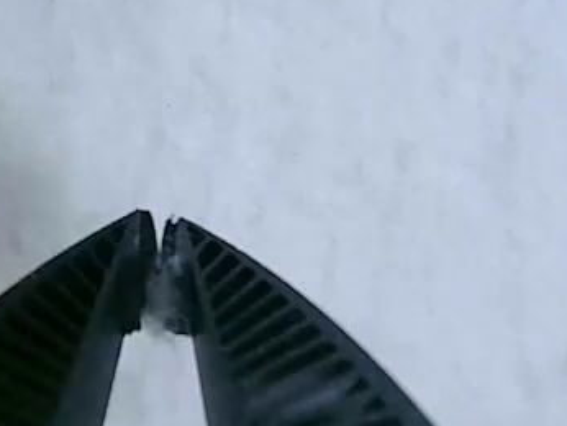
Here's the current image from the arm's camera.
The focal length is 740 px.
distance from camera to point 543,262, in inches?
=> 8.9 in
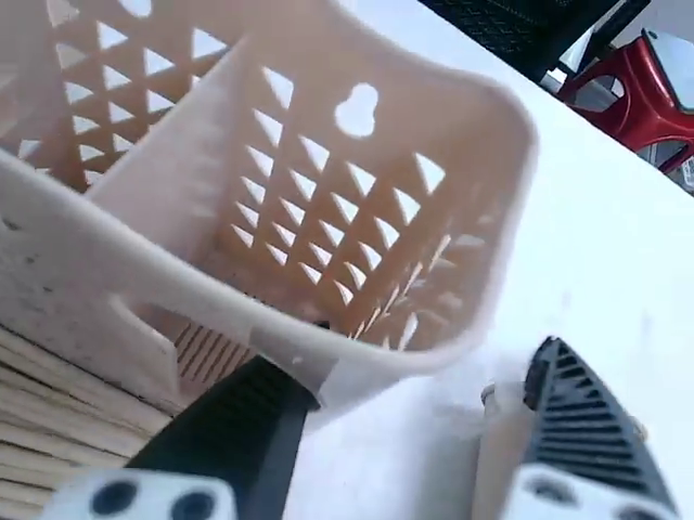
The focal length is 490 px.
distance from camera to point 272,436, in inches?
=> 3.4 in
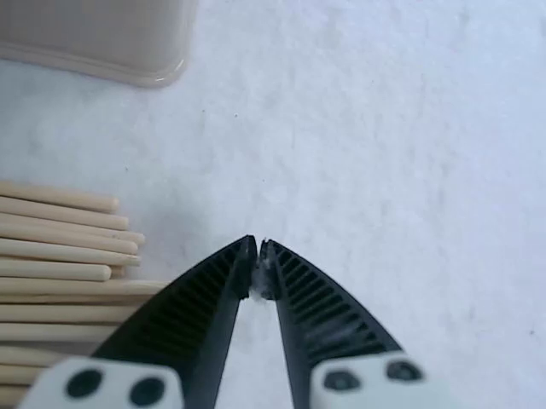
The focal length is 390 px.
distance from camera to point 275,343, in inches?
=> 7.0 in
